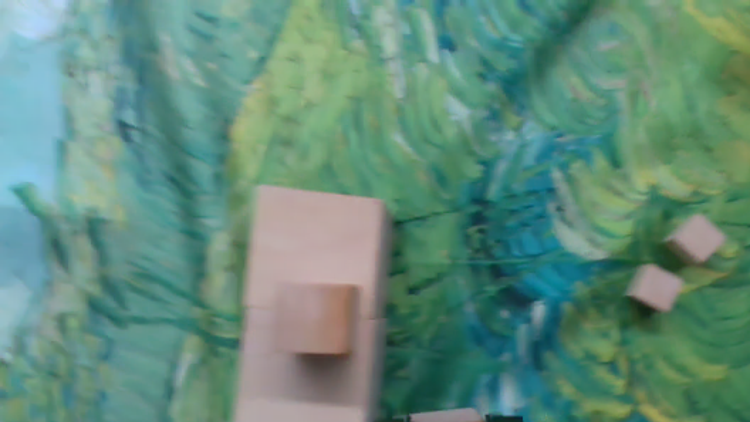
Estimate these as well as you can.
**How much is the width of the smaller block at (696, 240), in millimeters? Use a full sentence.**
To grasp the smaller block at (696, 240), the gripper must open about 24 mm.

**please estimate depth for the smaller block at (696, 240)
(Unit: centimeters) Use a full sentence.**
Relative to the camera, the smaller block at (696, 240) sits at a depth of 35.2 cm.

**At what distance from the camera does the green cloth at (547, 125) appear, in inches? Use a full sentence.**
In this image, the depth of the green cloth at (547, 125) is roughly 14.8 in.

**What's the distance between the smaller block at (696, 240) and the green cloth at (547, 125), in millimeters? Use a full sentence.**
The smaller block at (696, 240) and the green cloth at (547, 125) are 106 mm apart.

